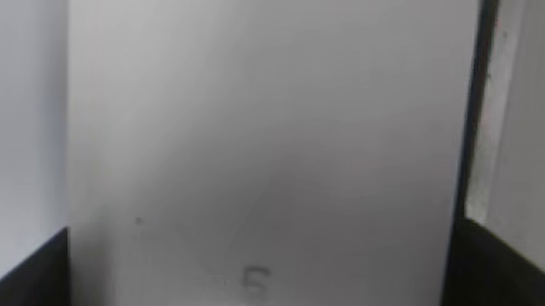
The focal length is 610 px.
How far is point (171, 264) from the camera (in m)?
0.103
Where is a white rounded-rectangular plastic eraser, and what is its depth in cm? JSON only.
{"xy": [269, 51], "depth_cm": 9.6}
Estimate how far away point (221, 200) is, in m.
0.100
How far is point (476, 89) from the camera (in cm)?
13.0
